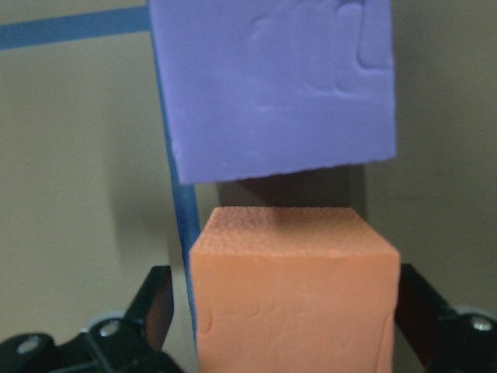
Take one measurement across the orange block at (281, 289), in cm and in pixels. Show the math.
Real span ≈ 5.9 cm
Edge pixels: (193, 289), (397, 289)
Span in pixels = 397 − 193 = 204 px
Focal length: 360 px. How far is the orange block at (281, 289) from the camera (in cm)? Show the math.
Depth = focal length × real span ÷ span in pixels = 360 × 5.9 ÷ 204 = 10.4 cm
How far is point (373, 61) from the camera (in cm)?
9.2
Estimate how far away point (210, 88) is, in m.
0.094
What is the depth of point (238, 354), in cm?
10.9
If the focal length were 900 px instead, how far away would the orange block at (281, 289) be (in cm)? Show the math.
Depth = focal length × real span ÷ span in pixels = 900 × 5.9 ÷ 204 = 26.0 cm
